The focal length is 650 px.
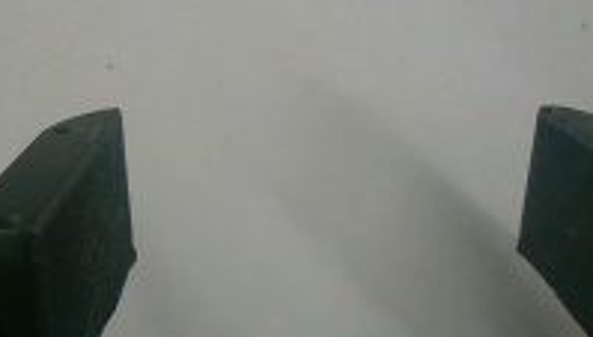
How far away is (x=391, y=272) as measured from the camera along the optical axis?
133mm

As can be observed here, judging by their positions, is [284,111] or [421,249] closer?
[421,249]

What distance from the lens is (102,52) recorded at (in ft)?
0.584

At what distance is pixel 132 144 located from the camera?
16.3 cm

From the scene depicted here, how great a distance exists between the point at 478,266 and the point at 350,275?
26 millimetres

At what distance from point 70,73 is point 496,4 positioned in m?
0.113

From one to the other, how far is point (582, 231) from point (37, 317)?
0.229 ft

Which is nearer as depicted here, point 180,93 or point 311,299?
point 311,299

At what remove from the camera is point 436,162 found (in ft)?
0.456

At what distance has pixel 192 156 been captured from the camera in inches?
6.19

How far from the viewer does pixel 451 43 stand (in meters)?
0.149

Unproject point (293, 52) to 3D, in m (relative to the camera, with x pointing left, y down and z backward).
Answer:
(0.001, -0.029, -0.160)

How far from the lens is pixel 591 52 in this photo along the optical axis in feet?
0.455

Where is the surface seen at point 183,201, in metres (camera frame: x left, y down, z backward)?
(0.027, 0.008, -0.153)

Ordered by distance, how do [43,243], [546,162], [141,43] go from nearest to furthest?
1. [43,243]
2. [546,162]
3. [141,43]

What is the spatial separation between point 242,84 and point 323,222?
0.042 metres

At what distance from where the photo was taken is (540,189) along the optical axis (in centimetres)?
9.7

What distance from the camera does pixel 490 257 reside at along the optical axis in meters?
0.129

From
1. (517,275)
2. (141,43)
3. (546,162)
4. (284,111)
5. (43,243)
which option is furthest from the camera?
(141,43)

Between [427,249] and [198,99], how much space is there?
6.8 centimetres

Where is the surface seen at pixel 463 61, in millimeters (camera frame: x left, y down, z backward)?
(-37, -24, -146)

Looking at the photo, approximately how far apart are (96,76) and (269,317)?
84 mm

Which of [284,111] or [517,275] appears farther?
[284,111]
